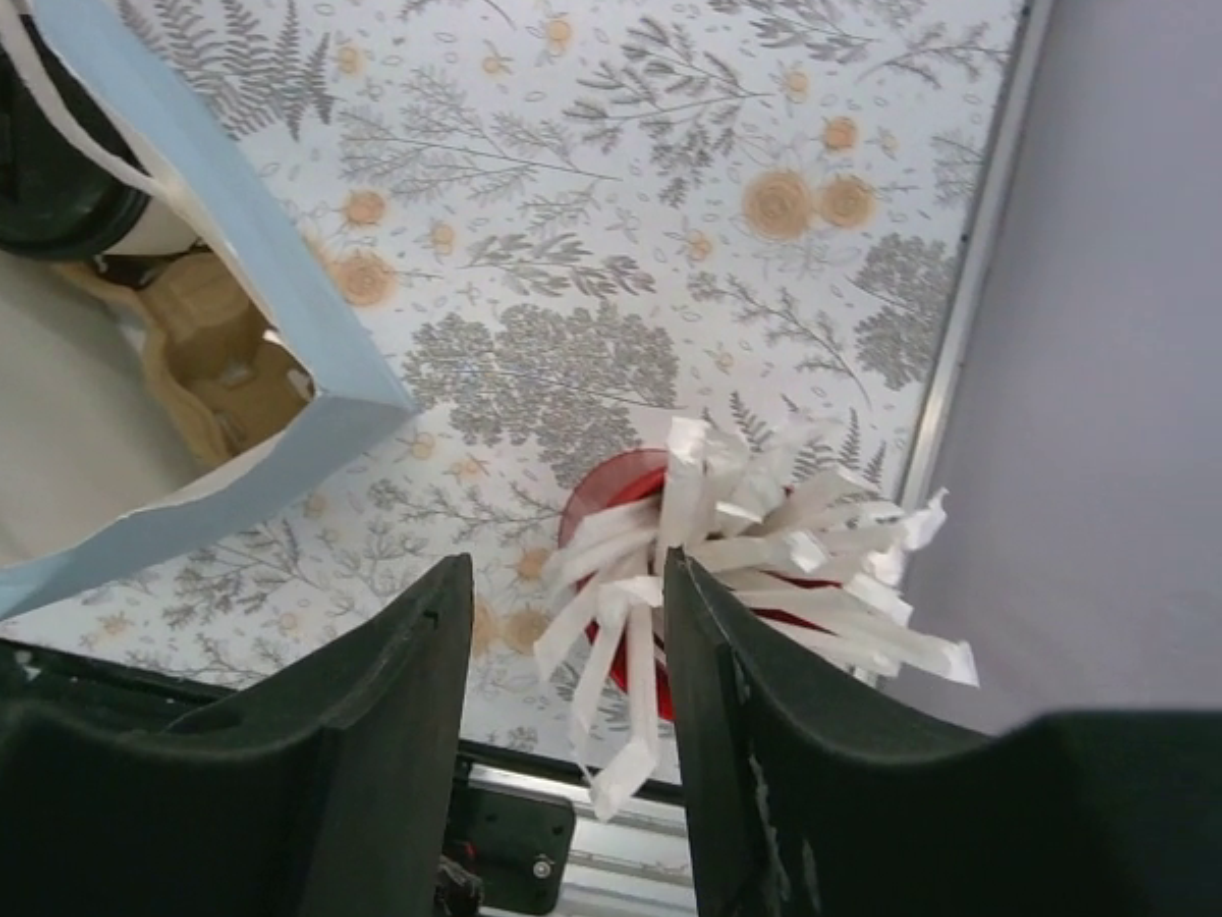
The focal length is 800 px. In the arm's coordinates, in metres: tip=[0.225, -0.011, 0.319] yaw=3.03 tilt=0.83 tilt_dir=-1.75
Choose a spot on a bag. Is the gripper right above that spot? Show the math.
Bag: pixel (66, 483)
Where the gripper would land: (534, 478)
Offset right in the picture ≈ -0.169 m
Offset up in the picture ≈ 0.008 m
Picture right, in the arm's axes = (cos(yaw), sin(yaw)) = (cos(3.03), sin(3.03)) = (-0.994, 0.111)
Picture up, in the arm's axes = (-sin(yaw), cos(yaw)) = (-0.111, -0.994)
Move = offset right * picture right + offset up * picture up = -0.169 * (-0.994, 0.111) + 0.008 * (-0.111, -0.994) = (0.167, -0.027) m
Goal = tip + move = (0.225, -0.011) + (0.167, -0.027) = (0.392, -0.038) m
Distance to move = sqrt(0.167^2 + (-0.027)^2) = 0.169 m
Lined up (within 0.02 m)? 0.169 >= 0.02, so no
